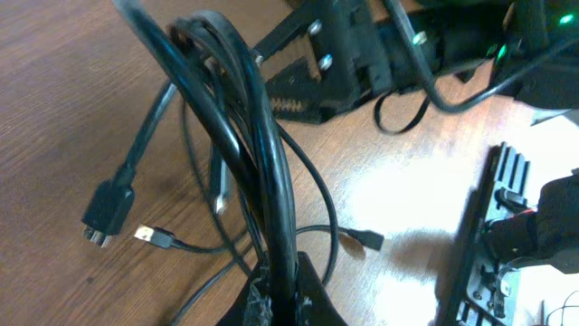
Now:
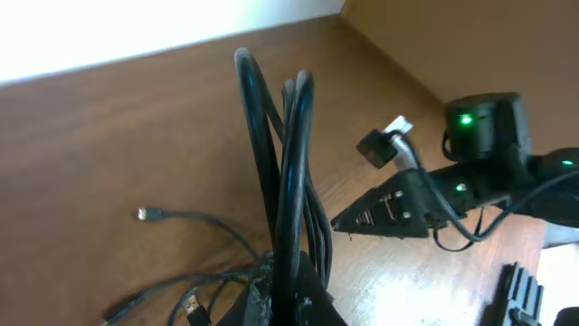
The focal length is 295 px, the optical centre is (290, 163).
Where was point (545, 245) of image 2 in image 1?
[532, 123]
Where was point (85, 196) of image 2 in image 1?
out of view
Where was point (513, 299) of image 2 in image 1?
[499, 180]
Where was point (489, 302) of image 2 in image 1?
[475, 187]
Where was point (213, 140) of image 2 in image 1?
[137, 65]
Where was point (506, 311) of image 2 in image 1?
[492, 193]
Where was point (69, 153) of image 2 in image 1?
out of view
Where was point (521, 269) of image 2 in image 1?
[508, 148]
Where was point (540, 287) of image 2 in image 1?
[527, 163]
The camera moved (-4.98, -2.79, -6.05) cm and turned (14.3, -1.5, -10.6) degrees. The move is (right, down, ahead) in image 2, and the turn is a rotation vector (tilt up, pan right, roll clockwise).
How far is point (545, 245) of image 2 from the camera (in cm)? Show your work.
Match in image 1: (532, 123)
Lens distortion: small
With the camera's turn undone = (532, 123) rotated by (-14.3, 1.5, 10.6) degrees = (546, 244)
Parallax in x = 546 - 545 = 1 px, too small to triangulate
Estimated depth ~ 64.3 cm
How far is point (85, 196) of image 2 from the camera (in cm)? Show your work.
Match in image 1: out of view, so can't triangulate
Estimated depth ~ 36.5 cm
